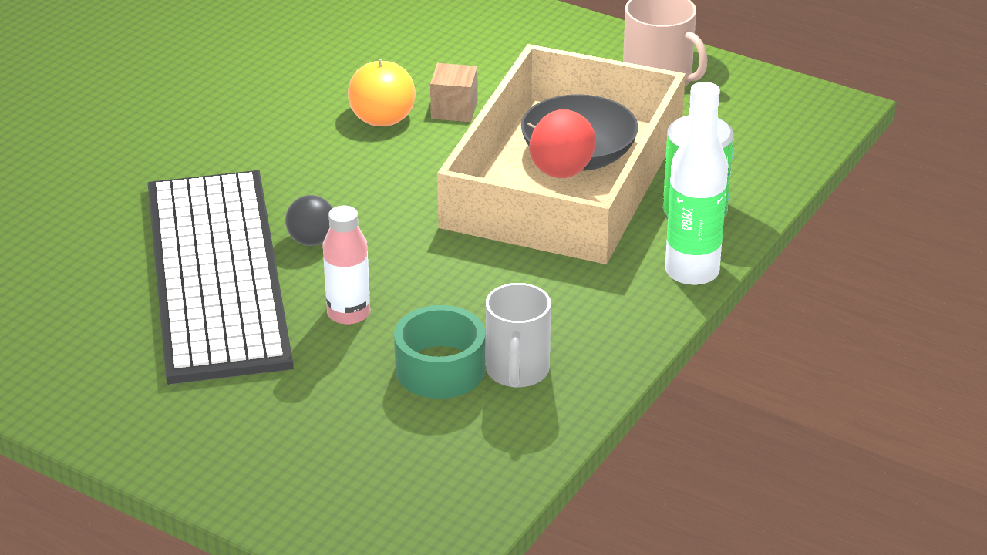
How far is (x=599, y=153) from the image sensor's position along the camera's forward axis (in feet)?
7.82

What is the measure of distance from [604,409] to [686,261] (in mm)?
233

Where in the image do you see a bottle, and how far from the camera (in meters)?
(697, 193), 2.115 meters

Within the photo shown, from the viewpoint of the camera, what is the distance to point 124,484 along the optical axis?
193.5 centimetres

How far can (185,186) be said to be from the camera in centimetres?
230.9

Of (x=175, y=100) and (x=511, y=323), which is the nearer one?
(x=511, y=323)

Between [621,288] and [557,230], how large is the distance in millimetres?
100

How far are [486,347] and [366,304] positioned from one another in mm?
155

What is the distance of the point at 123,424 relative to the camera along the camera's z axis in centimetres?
200.5

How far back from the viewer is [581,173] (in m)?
2.36

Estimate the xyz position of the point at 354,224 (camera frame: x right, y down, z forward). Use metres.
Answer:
(-0.144, -0.055, 2.072)

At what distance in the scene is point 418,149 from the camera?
7.882ft

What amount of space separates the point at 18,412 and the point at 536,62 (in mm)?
793

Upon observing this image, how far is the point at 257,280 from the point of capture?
2167 millimetres

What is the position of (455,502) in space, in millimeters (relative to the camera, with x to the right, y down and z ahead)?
(-36, 215, 1914)

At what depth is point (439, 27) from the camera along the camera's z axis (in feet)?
8.64

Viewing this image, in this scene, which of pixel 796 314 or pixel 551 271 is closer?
pixel 551 271

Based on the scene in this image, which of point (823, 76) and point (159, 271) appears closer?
point (159, 271)
